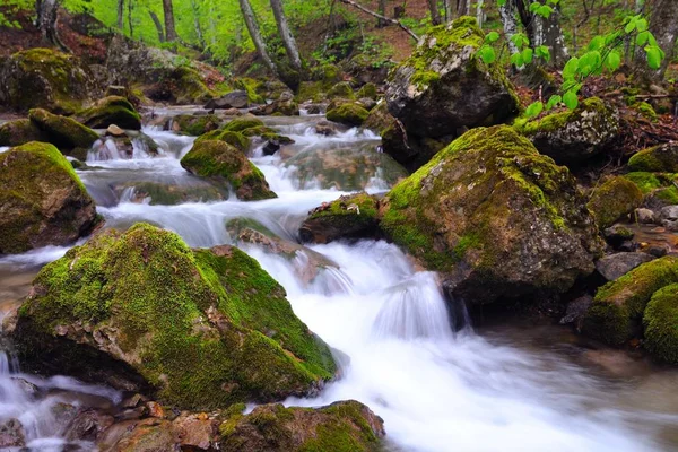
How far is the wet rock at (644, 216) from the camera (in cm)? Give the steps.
Edges: (635, 215), (655, 215)
Actual size ≈ 27.5 cm
Apparent size = 655 − 635 = 20 px
Focal length ≈ 470 px
Distance = focal length × actual size / apparent size = 470 × 27.5 / 20 = 646.2 cm
